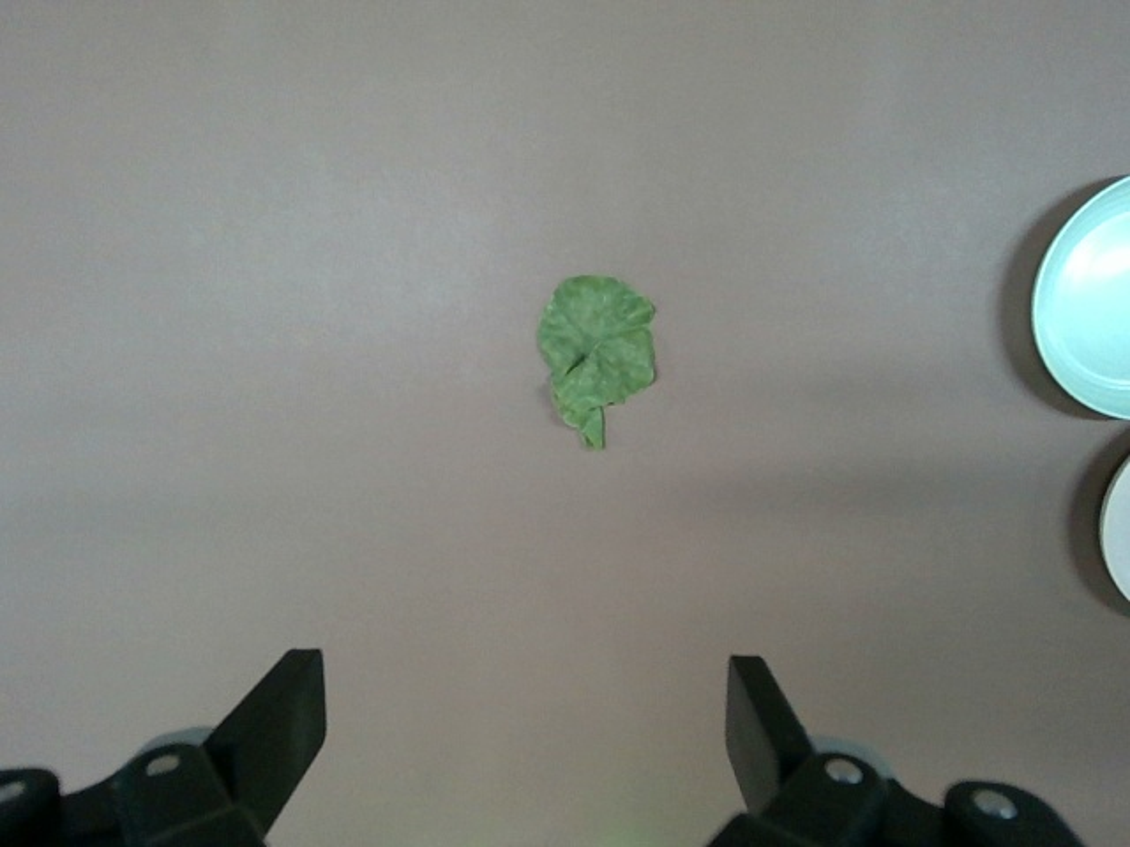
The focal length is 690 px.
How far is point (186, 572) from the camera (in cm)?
65.1
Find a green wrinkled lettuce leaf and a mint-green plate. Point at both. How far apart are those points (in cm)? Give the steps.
Green wrinkled lettuce leaf: pixel (594, 330), depth ≈ 58.3 cm
Mint-green plate: pixel (1081, 300), depth ≈ 55.3 cm
Difference across the image ≈ 39.7 cm
Depth difference = 58.3 - 55.3 = 3.0 cm
Distance = √(difference across the image² + depth difference²) = √(39.7² + 3.0²) = 39.8 cm
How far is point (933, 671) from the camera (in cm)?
62.4
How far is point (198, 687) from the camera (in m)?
0.673
